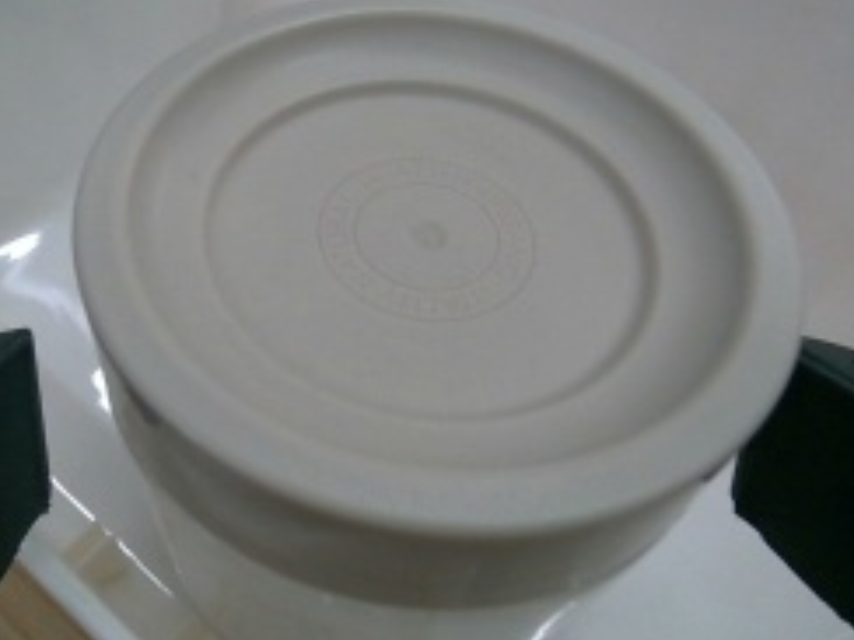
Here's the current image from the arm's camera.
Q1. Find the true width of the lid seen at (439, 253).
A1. 7 cm.

